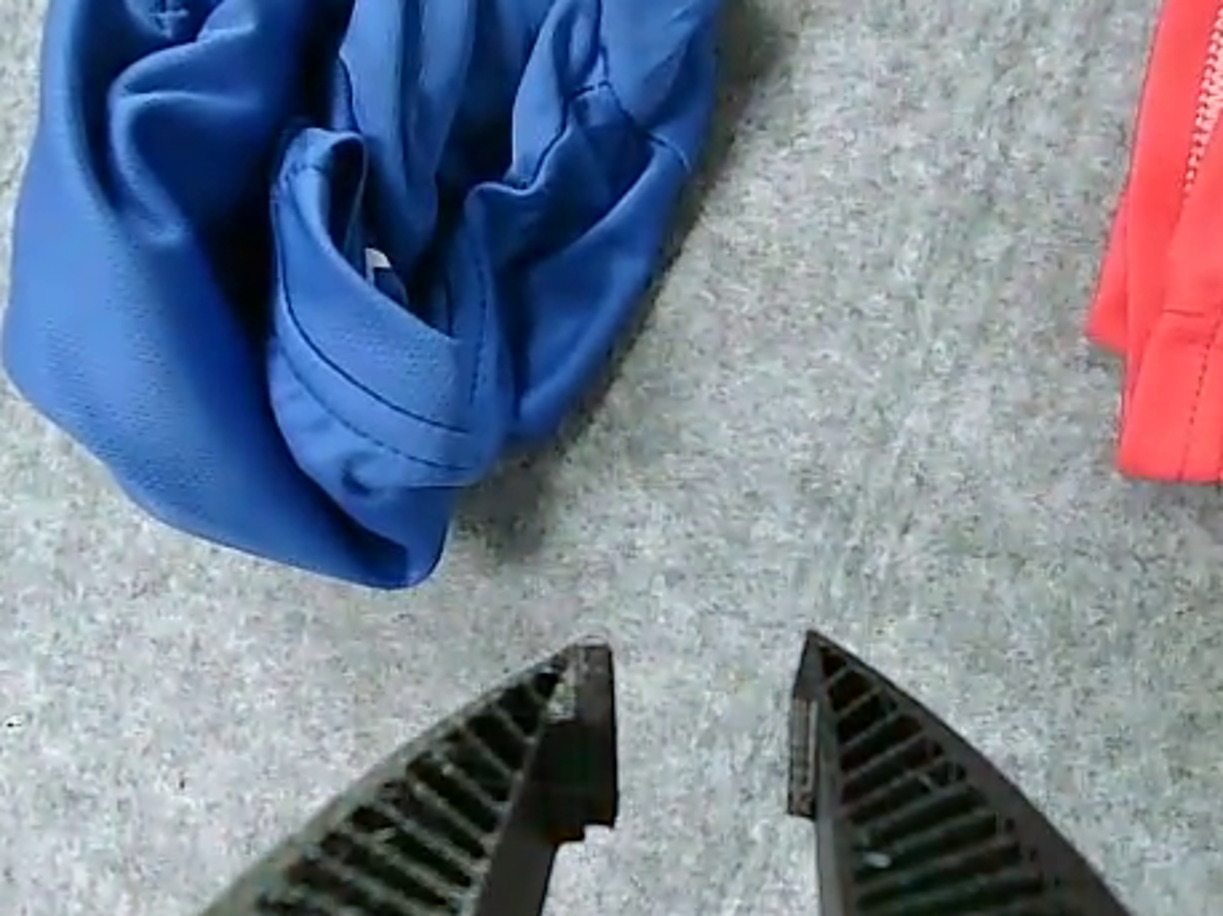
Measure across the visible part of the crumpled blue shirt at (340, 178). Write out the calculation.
Physical size ≈ 12.4 cm
Edges: (38, 119), (670, 243)
Size in pixels = √((670 − 38)² + (243 − 119)²) = 644 px
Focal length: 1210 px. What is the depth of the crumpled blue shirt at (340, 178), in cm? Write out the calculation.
Depth = focal length × physical size / size in pixels = 1210 × 12.4 / 644 = 23.3 cm
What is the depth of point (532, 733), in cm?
11.8
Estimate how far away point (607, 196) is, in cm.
25.8
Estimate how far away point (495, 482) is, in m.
0.284
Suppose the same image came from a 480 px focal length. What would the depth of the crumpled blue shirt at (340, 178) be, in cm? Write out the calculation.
Depth = focal length × physical size / size in pixels = 480 × 12.4 / 644 = 9.2 cm
